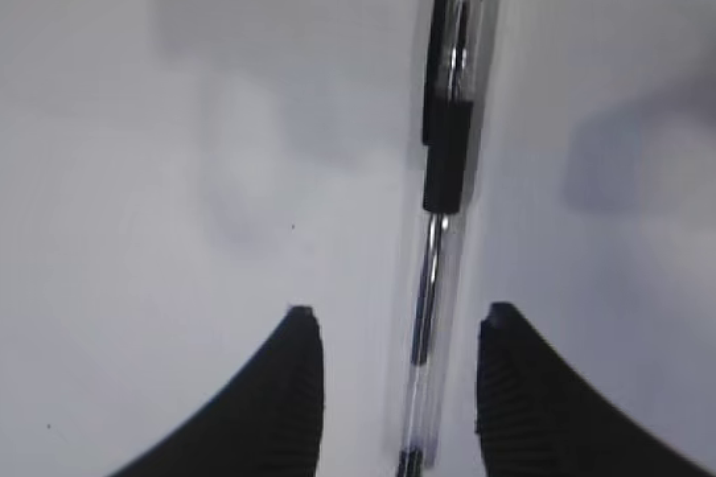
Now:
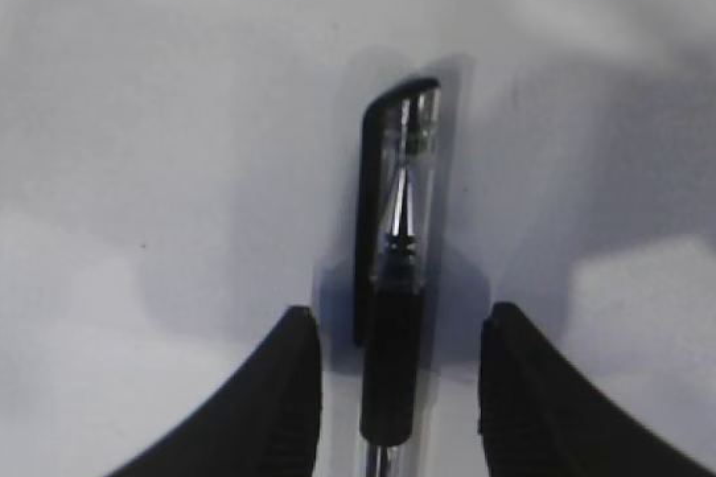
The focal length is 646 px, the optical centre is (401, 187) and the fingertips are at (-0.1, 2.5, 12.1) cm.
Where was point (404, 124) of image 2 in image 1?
out of view
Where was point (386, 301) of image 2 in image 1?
[445, 104]
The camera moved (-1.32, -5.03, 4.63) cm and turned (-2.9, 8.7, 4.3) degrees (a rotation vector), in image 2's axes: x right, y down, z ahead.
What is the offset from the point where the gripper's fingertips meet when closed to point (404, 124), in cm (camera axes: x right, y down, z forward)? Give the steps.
In image 1: out of view, so can't triangulate
Depth ≈ 10.7 cm
Right of the camera = (x - centre x) * depth / focal length = (404 - 401) * 10.7 / 646 = 0.0 cm
Down from the camera = (y - centre y) * depth / focal length = (124 - 187) * 10.7 / 646 = -1.0 cm
Offset = (right, down, depth) - fingertips = (0.0, -1.0, 10.7) - (-0.1, 2.5, 12.1) = (0.1, -3.5, -1.4) cm
Between the fingers? no
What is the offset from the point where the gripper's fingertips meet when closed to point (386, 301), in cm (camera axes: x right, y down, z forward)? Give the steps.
In image 1: (445, 104)
Lens distortion: small
With the camera's turn undone = (445, 104) rotated by (2.9, -8.7, -4.3) degrees = (339, 71)
Shift in y = 71 - 301 = -230 px
Pixels from centre = 71 - 187 = -116 px
Depth = (focal length * move down - pixels from centre * move ahead) / shift = (646 * (-5.03) - (-116) * 4.63) / (-230) = (-3249.38 - (-537.08)) / (-230) = -2712.3 / (-230) = 11.8 cm
Right of the camera = (x - centre x) * depth / focal length = (386 - 401) * 11.8 / 646 = -0.3 cm
Down from the camera = (y - centre y) * depth / focal length = (301 - 187) * 11.8 / 646 = 2.1 cm
Offset = (right, down, depth) - fingertips = (-0.3, 2.1, 11.8) - (-0.1, 2.5, 12.1) = (-0.2, -0.4, -0.3) cm
Between the fingers? yes
